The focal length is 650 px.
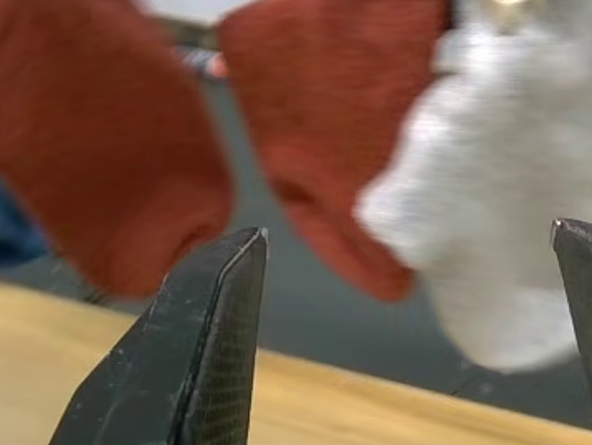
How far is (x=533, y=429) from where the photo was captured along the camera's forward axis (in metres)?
0.29

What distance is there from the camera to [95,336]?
0.32 meters

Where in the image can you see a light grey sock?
[521,205]

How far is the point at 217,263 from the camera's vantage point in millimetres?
82

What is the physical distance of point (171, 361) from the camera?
0.07m

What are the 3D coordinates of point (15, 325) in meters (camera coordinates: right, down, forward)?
(-0.133, 0.048, 0.323)

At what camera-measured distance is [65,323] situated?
321 millimetres

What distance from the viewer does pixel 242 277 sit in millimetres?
84

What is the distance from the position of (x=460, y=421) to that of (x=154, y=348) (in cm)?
26.1

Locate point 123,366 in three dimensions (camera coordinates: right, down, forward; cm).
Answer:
(-1.8, 1.5, 6.9)

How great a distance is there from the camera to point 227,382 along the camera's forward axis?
0.07 m

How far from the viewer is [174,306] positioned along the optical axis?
7.5 cm
